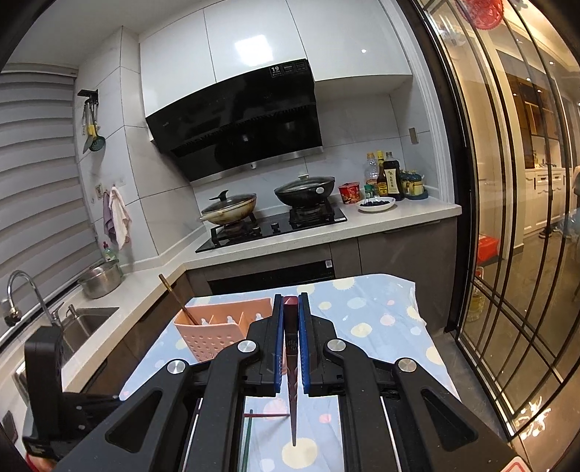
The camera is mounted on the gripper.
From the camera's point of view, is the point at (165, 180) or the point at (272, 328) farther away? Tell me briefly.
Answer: Looks like the point at (165, 180).
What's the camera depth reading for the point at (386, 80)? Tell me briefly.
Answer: The depth is 921 millimetres.
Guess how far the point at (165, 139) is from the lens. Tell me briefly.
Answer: About 1043 millimetres from the camera.
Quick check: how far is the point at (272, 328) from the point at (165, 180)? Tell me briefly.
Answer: About 1341 millimetres apart.
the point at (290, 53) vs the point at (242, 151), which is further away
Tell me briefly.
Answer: The point at (242, 151) sits farther back.
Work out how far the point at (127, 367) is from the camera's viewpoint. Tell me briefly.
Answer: Somewhere near 504 millimetres.
